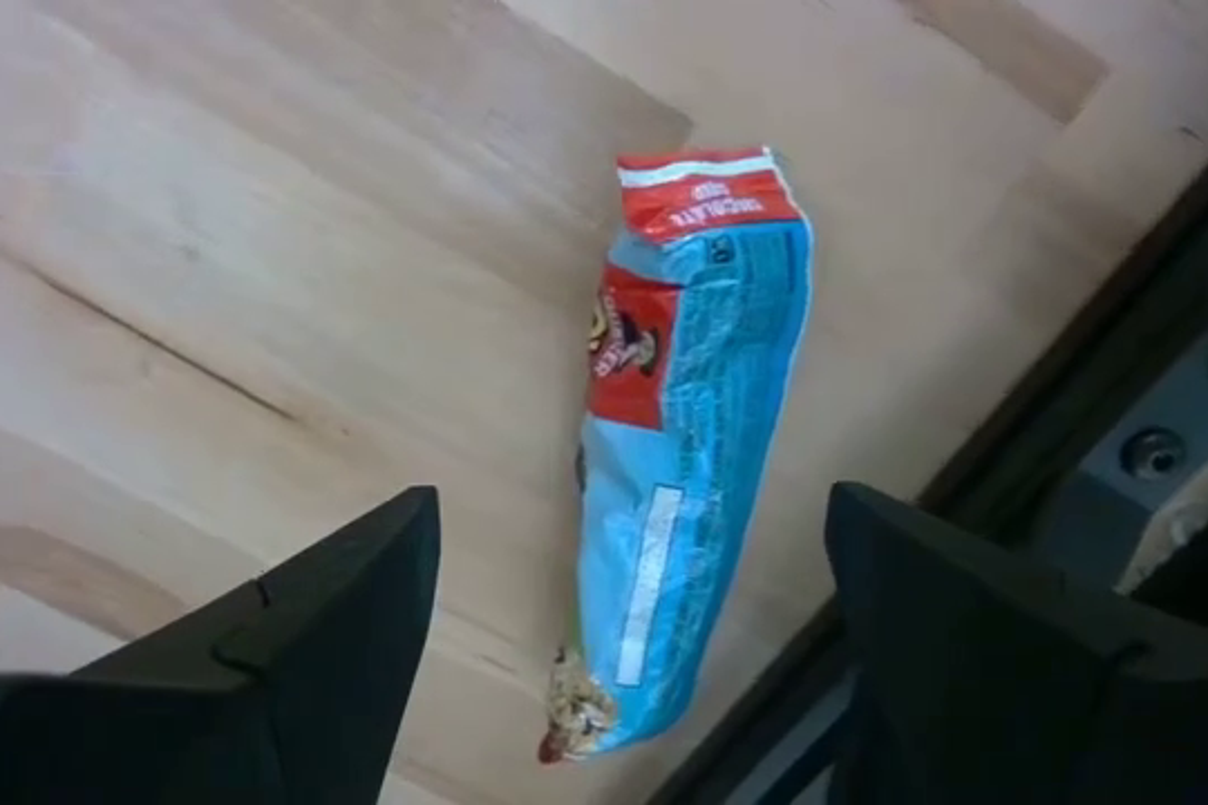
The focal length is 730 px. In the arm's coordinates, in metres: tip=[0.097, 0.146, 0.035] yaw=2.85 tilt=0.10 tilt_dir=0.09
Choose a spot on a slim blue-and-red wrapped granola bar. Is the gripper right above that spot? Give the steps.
Slim blue-and-red wrapped granola bar: at (681, 437)
Spot straight below the gripper: (651, 449)
Gap right in the image ≈ 0.005 m
Gap up in the image ≈ 0.002 m
Image right, in the arm's axes = (cos(yaw), sin(yaw)) = (cos(2.85), sin(2.85)) = (-0.958, 0.287)
Image up, in the arm's axes = (-sin(yaw), cos(yaw)) = (-0.287, -0.958)
Move = gap right × image right + gap up × image up = 0.005 × (-0.958, 0.287) + 0.002 × (-0.287, -0.958) = (-0.005, 0.000) m
New position = tip + move = (0.097, 0.146) + (-0.005, 0.000) = (0.092, 0.146) m
Distance to move = √((-0.005)² + 0.000²) = 0.005 m
Lined up (within 0.02 m)? 0.005 < 0.02, so yes
